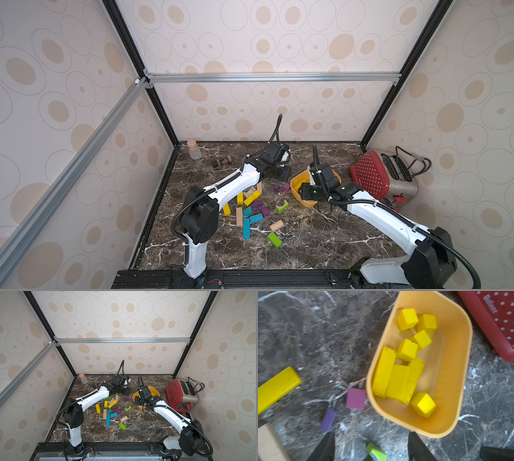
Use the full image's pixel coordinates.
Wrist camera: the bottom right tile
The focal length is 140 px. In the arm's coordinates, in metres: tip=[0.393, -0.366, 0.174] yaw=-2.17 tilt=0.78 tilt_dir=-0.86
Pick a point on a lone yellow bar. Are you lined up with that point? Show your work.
Lone yellow bar: at (267, 394)
Where the gripper would land, going straight down: (348, 417)
Gap right in the picture ~ -0.126 m
Gap up in the picture ~ 0.036 m
Picture right, in the arm's axes = (cos(yaw), sin(yaw)) = (cos(-2.17), sin(-2.17)) = (-0.564, -0.826)
Picture up, in the arm's axes = (-sin(yaw), cos(yaw)) = (0.826, -0.564)
Move = gap right * picture right + gap up * picture up = -0.126 * (-0.564, -0.826) + 0.036 * (0.826, -0.564) = (0.101, 0.084) m
Goal = tip + move = (0.393, -0.366) + (0.101, 0.084) = (0.494, -0.282) m
Length of the move = sqrt(0.101**2 + 0.084**2) = 0.131 m
Lined up (within 0.02 m)? 0.131 >= 0.02, so no
